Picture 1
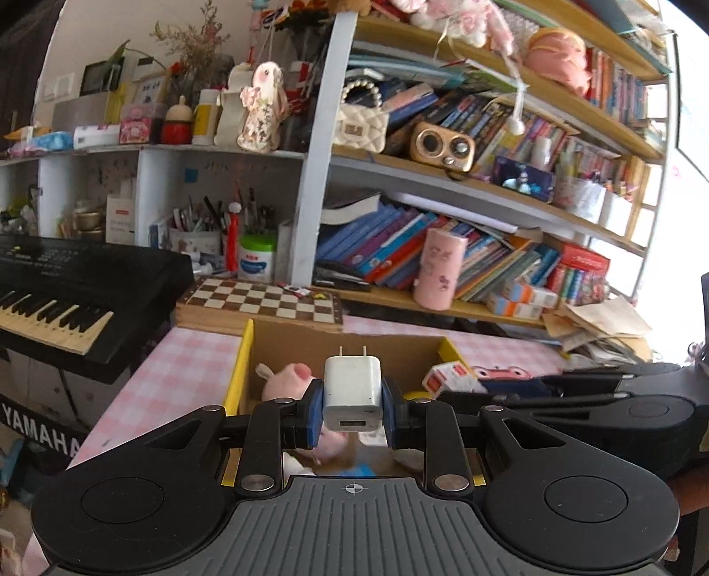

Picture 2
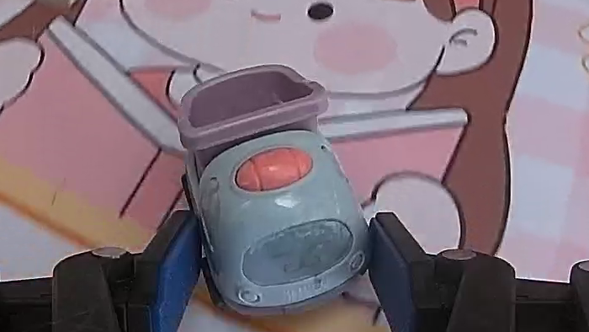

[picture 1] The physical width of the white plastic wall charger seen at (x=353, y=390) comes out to 22 millimeters.
